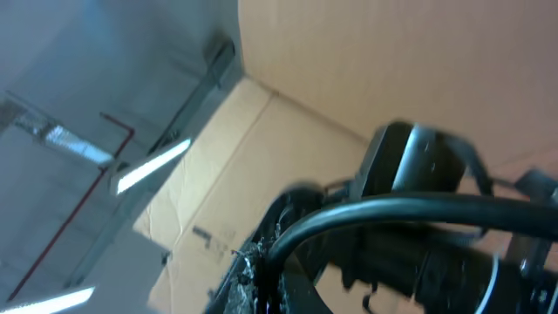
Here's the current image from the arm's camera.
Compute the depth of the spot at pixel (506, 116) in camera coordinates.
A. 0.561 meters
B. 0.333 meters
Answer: A.
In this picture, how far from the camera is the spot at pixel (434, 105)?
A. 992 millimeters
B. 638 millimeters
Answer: B.
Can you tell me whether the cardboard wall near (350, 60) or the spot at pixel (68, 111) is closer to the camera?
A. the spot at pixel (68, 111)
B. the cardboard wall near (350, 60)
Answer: B.
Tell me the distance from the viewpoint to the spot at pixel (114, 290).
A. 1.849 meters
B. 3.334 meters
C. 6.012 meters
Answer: B.
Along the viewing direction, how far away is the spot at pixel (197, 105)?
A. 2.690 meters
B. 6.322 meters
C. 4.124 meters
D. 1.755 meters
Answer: C.
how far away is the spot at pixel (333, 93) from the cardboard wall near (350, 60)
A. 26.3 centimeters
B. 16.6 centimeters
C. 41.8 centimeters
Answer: B.
